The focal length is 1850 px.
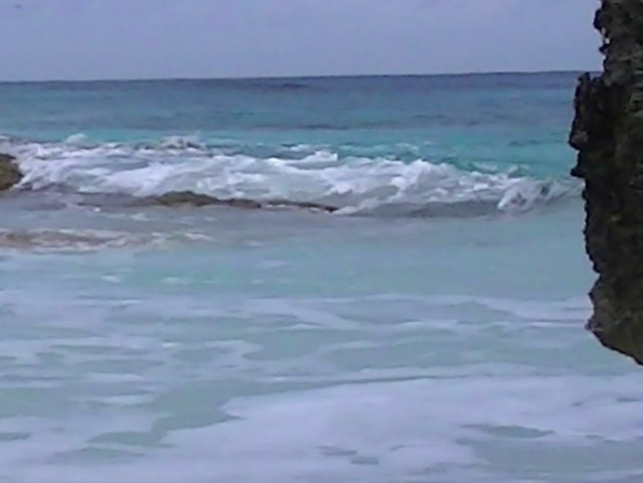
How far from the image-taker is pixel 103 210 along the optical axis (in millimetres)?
15141

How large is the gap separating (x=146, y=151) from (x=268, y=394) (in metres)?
15.2

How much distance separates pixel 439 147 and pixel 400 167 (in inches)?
339

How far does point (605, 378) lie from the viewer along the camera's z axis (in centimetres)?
662

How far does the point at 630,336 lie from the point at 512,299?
5.56 metres

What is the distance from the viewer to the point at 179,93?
56266 mm

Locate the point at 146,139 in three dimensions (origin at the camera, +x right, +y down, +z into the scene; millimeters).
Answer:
(-2689, -1564, 28389)

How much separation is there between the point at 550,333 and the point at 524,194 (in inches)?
338

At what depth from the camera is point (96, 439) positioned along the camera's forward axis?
5.49m

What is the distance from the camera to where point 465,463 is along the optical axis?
17.1 feet

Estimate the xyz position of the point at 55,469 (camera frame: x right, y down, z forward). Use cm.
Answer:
(-74, 63, 509)

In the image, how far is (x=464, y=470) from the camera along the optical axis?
5.14 meters

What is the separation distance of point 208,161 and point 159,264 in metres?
8.78

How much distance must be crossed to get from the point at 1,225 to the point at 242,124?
2352cm

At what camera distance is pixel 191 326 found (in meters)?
7.96

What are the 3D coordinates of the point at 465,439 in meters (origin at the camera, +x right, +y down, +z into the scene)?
(0.42, 0.58, 5.53)

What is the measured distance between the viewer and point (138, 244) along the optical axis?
11868mm

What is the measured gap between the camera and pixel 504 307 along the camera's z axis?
28.3 ft
